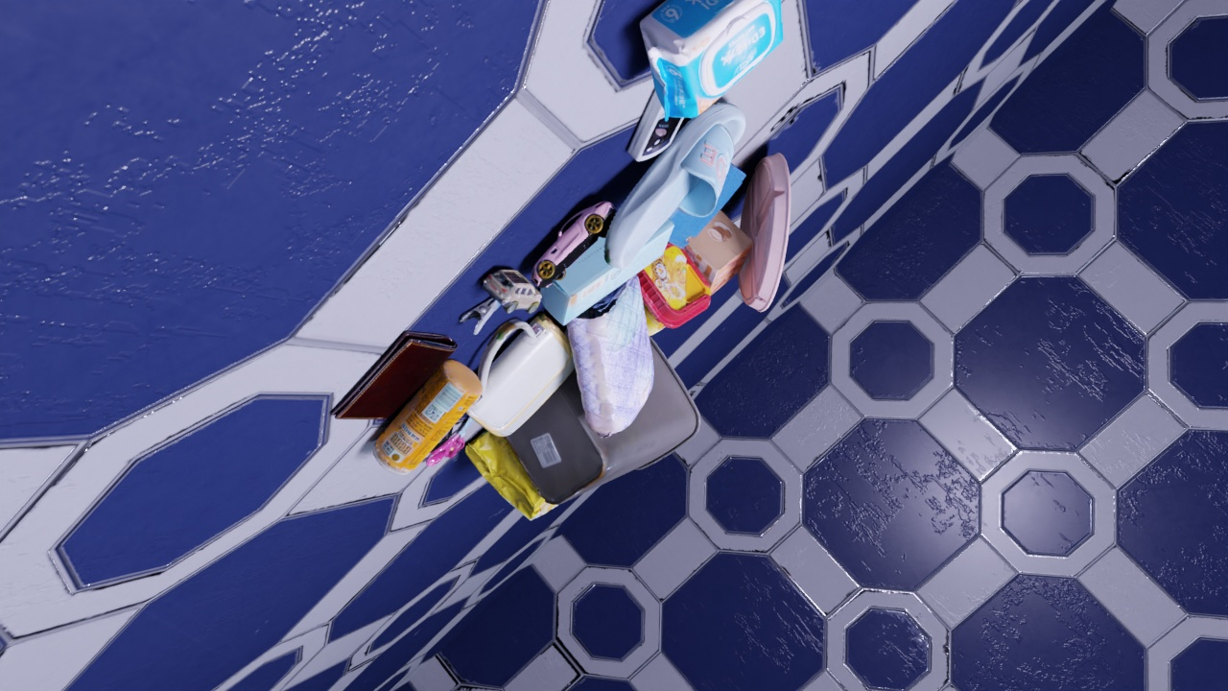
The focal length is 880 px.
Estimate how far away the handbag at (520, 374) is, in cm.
112.7
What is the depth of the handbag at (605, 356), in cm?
117.1
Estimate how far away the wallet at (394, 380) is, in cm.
92.8
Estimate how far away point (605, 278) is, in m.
1.040
